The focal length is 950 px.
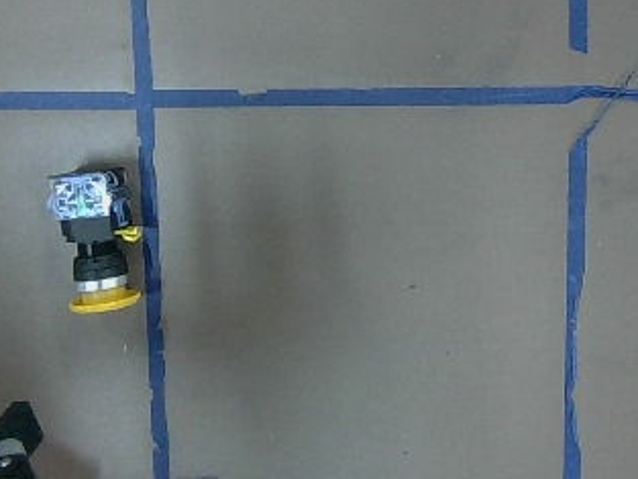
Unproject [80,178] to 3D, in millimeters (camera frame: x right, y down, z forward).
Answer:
(-128, -34, 532)

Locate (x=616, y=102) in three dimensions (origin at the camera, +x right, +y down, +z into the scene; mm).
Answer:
(161, -73, 495)

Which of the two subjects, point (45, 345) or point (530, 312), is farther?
point (45, 345)

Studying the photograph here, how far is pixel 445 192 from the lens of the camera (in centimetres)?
52.4

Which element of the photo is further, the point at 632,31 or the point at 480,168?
the point at 480,168

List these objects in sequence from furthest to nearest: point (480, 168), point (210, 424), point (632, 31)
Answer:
point (210, 424), point (480, 168), point (632, 31)

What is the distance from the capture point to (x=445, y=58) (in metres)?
0.507

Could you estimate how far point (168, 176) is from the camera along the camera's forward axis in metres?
0.552

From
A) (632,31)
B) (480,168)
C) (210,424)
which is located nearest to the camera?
(632,31)

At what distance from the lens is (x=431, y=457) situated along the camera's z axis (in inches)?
22.02

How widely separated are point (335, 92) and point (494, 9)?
9.9 centimetres

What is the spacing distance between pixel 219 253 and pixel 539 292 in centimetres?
18.4

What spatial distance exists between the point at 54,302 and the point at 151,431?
0.095m

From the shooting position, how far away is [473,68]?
0.505 m

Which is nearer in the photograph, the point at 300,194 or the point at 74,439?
the point at 300,194

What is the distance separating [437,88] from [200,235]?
16.0 cm

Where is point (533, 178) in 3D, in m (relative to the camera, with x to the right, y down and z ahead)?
(0.118, -0.033, 0.513)

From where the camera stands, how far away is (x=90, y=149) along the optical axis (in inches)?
21.94

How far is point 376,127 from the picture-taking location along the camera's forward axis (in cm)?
52.3

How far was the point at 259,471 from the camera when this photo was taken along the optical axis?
1.907 feet

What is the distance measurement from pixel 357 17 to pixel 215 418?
0.249 metres

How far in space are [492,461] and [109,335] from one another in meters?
0.236

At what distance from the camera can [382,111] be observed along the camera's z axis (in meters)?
0.520
